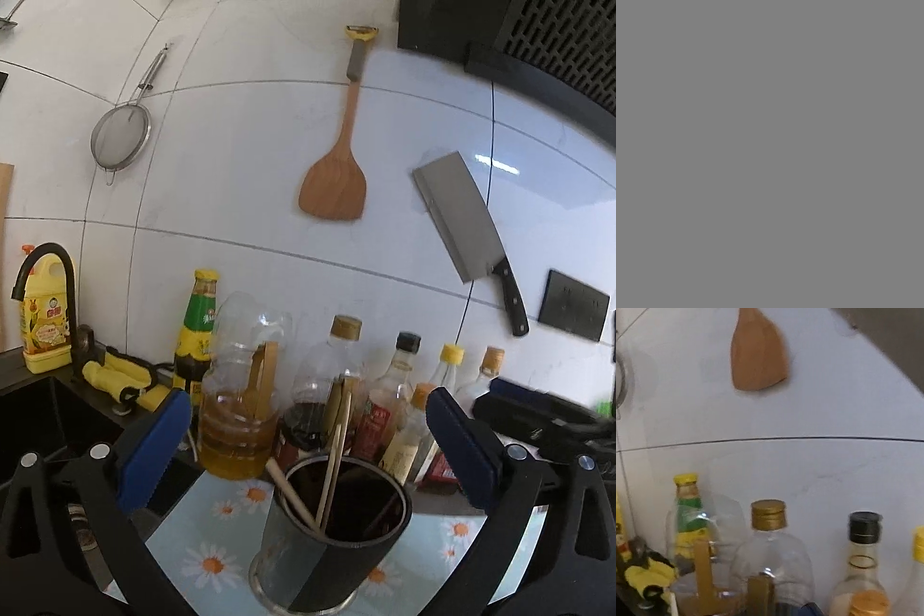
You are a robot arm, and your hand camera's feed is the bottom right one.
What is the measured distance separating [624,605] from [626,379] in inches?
20.07

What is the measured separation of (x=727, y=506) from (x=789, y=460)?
0.143 meters

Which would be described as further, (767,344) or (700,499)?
(700,499)

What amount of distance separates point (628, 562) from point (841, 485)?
1.858ft

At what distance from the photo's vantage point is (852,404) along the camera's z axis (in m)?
0.303

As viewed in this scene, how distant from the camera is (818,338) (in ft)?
1.021

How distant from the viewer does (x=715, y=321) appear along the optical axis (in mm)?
413

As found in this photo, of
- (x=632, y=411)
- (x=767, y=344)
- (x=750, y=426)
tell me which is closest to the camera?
(x=767, y=344)

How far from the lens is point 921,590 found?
0.213 m

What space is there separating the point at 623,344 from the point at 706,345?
1.083 feet

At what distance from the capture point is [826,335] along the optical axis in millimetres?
305

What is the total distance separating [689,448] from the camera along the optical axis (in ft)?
1.691

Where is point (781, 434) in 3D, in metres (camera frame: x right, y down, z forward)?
(0.016, -0.034, 0.374)

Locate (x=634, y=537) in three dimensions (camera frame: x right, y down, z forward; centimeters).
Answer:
(-38.9, 21.5, 79.0)

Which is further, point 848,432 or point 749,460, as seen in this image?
point 749,460

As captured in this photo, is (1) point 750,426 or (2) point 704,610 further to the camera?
(1) point 750,426

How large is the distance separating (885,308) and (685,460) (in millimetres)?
422

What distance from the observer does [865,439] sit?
300 mm

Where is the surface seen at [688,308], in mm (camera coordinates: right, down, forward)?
(-113, -261, 445)

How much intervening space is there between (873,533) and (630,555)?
2.047 feet

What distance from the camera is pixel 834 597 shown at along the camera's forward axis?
0.919 ft

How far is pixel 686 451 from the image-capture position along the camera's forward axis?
1.728ft

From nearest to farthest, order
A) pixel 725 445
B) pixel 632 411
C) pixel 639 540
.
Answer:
1. pixel 725 445
2. pixel 632 411
3. pixel 639 540
